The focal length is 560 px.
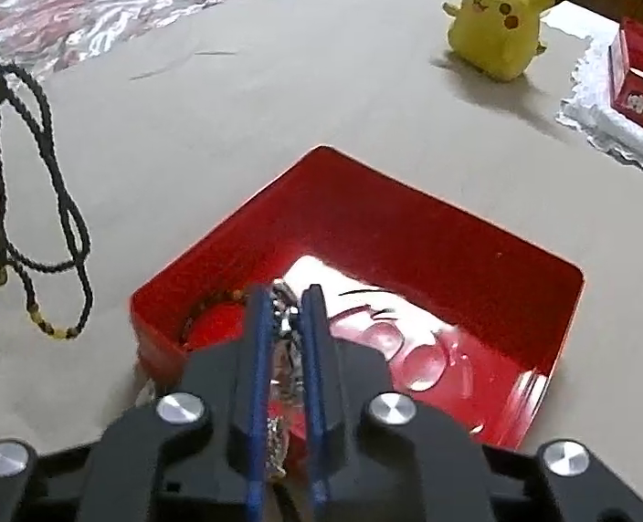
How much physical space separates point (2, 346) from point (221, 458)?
37.3cm

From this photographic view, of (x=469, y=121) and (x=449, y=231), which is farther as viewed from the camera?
(x=469, y=121)

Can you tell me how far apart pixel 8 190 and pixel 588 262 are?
22.28 inches

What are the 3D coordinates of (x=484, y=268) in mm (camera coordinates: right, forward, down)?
(133, 446, 9)

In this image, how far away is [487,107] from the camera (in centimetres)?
66.9

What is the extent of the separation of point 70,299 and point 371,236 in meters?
0.256

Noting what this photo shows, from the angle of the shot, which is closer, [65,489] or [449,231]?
[65,489]

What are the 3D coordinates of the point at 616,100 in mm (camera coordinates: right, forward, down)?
(397, 649, -196)

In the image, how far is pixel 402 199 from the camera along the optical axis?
0.453m

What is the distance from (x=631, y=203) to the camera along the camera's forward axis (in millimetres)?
571

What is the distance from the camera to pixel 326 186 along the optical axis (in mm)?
485

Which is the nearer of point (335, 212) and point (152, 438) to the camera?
point (152, 438)

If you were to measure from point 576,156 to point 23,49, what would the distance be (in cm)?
138.4

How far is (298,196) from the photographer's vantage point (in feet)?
1.557

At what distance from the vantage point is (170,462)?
7.5 cm

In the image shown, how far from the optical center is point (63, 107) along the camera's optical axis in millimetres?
579

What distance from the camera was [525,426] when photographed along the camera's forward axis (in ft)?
1.047
